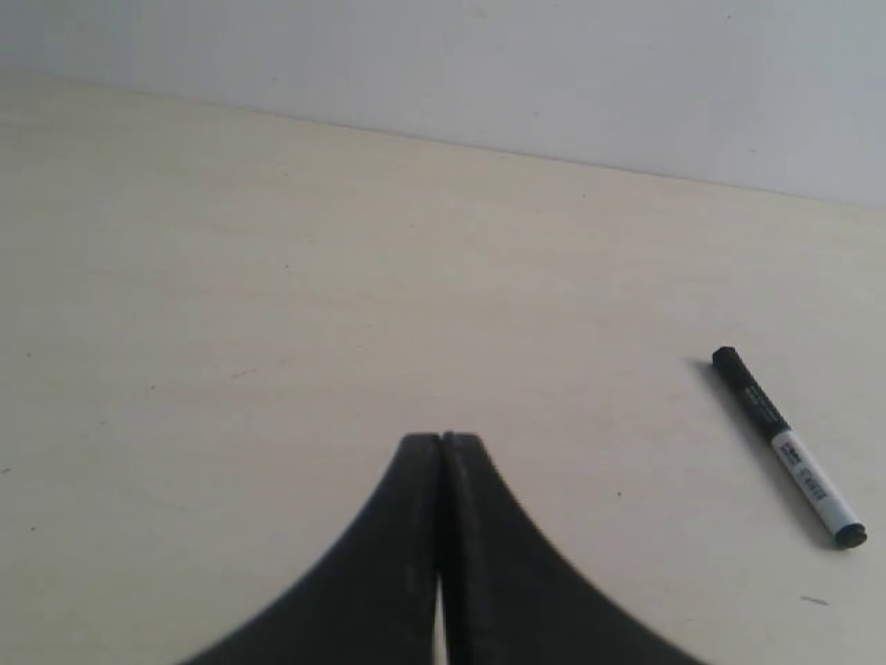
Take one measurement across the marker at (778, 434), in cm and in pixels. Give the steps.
Actual span ≈ 14.4 cm
Opposite edges: (718, 349), (857, 544)
Apparent span = √((857 - 718)² + (544 - 349)²) = 239 px
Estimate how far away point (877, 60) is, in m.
0.68
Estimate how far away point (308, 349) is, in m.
0.40
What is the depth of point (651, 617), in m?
0.30
